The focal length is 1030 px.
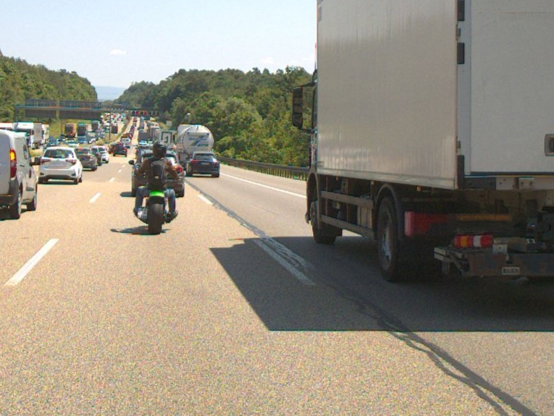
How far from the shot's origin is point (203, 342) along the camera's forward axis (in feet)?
27.3

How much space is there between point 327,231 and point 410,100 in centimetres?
554

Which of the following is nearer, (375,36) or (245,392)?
(245,392)

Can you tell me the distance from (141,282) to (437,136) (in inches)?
152

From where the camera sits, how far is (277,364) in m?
7.53

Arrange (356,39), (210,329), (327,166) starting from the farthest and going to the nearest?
(327,166), (356,39), (210,329)

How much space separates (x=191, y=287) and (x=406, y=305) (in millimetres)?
2491

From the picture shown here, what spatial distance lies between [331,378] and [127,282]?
5175mm

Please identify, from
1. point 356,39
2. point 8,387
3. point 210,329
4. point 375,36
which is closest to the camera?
point 8,387

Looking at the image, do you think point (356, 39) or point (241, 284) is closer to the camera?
point (241, 284)

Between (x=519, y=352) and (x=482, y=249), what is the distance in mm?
1309

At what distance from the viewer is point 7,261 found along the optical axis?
13901mm

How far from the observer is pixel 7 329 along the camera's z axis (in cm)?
875

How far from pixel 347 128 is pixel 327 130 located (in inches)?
62.8

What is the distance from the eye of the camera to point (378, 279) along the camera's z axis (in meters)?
12.9

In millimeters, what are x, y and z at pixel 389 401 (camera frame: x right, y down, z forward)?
(696, 1158, 6651)

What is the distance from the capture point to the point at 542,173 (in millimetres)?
9300

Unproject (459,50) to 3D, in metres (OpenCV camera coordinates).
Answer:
(1.70, -1.41, 9.76)

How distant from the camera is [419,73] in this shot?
11.2 meters

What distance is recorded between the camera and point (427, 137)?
1089 cm

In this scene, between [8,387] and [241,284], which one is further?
[241,284]

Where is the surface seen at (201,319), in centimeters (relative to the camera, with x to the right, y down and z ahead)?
(-70, 98, 952)

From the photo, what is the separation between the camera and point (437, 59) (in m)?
10.5
